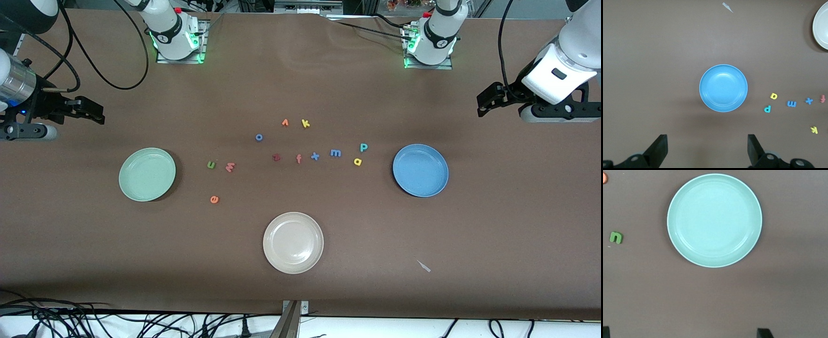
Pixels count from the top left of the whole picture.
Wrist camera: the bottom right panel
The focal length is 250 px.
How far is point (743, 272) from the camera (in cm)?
57.4
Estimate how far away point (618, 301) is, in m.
0.590
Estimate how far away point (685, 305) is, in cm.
59.3
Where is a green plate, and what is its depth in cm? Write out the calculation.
Location: (714, 221)
Endpoints: (667, 220), (761, 220)
Span in pixels = 761 - 667 = 94 px
True span ≈ 19.8 cm
Distance = focal length × true span / span in pixels = 250 × 19.8 / 94 = 52.7 cm
